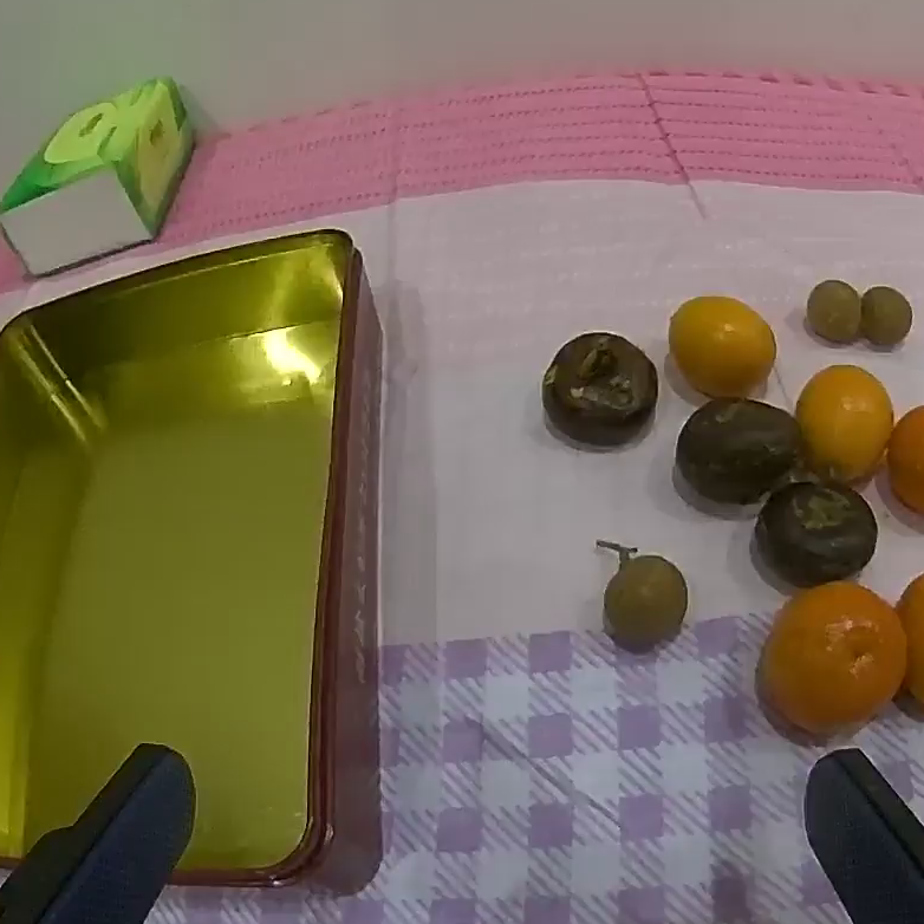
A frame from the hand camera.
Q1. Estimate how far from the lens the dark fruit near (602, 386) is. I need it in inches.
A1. about 9.5 in

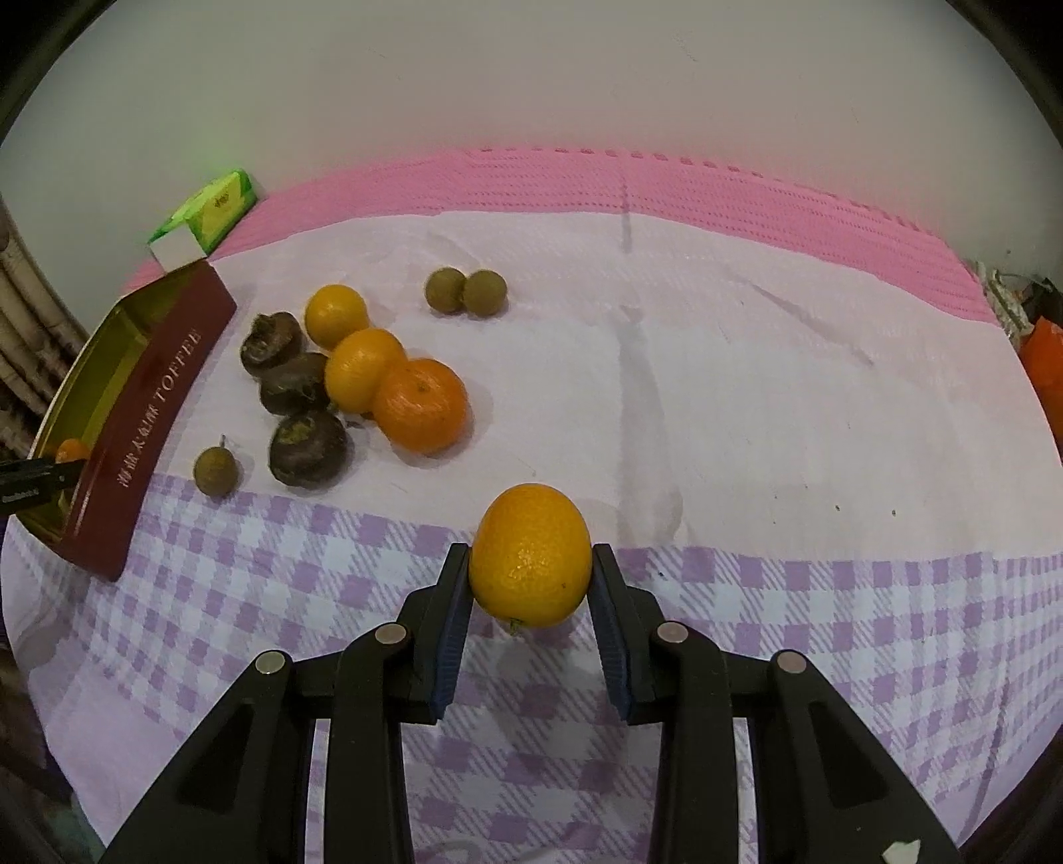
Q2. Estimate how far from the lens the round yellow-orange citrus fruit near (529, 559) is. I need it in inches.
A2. about 4.0 in

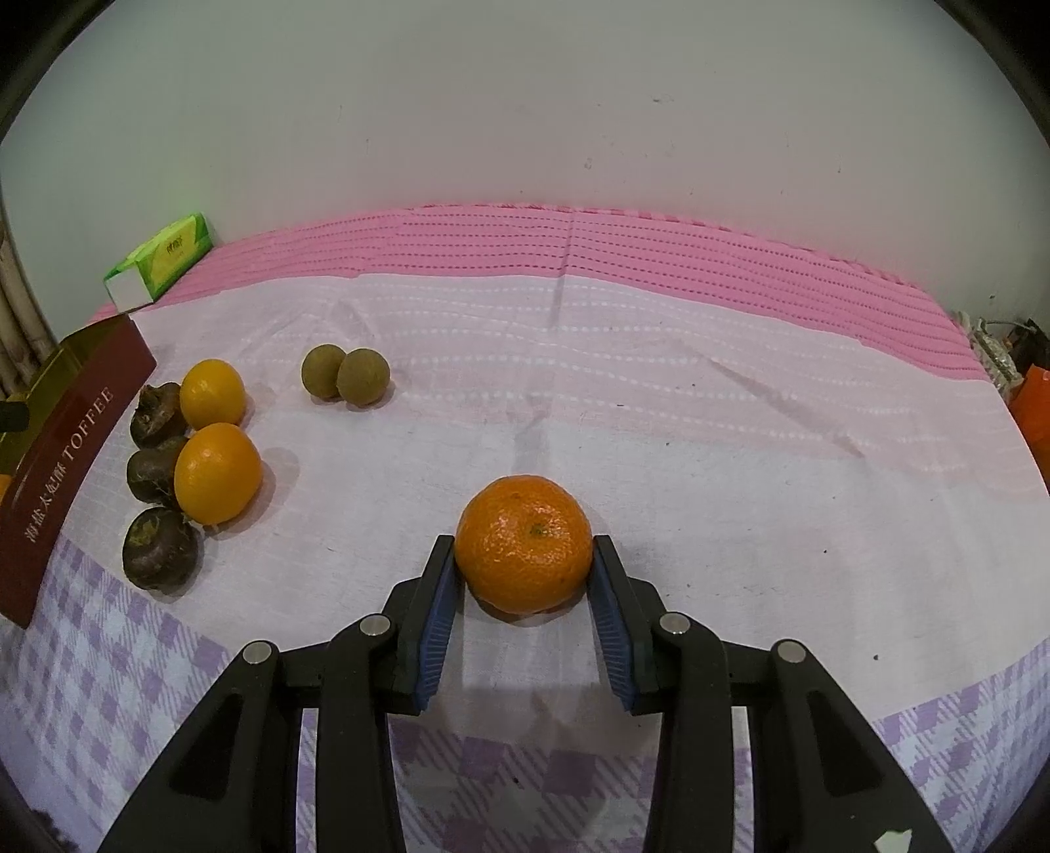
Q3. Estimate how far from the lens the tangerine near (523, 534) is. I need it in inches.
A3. about 4.0 in

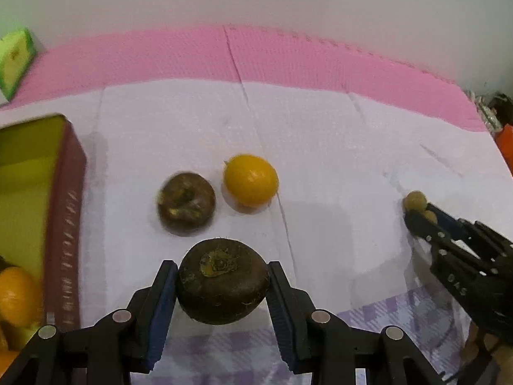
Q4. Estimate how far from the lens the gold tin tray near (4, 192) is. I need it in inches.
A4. about 6.9 in

